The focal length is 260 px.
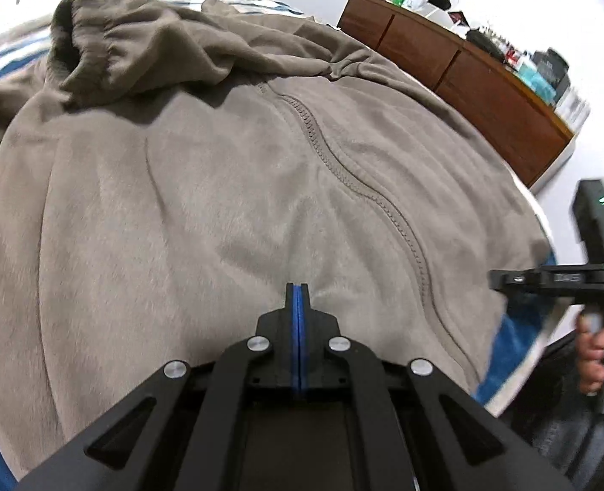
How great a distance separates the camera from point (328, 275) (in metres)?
0.13

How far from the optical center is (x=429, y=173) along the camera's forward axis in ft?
0.63

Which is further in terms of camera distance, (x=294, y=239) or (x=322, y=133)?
(x=322, y=133)

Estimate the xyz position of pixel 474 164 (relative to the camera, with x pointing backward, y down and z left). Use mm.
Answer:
(-235, -87, -192)

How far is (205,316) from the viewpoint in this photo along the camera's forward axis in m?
0.10

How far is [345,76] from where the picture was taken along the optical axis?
0.28 m

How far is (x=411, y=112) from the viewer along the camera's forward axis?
0.843ft

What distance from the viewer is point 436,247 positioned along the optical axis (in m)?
0.15

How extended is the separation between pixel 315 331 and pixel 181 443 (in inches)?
2.33

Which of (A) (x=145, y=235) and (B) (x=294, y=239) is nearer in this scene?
(A) (x=145, y=235)

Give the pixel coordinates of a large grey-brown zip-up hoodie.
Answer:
[210,179]

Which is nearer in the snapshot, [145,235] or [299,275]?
[145,235]

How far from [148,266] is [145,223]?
0.071 feet

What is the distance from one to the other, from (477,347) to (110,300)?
0.655 feet

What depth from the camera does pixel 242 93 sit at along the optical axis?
0.609 feet

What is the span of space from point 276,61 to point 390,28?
1.07 metres

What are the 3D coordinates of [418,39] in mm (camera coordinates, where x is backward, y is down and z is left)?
(-728, -815, -481)

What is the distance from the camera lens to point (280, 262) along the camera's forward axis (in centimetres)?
12.5

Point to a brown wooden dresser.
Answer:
[466,81]
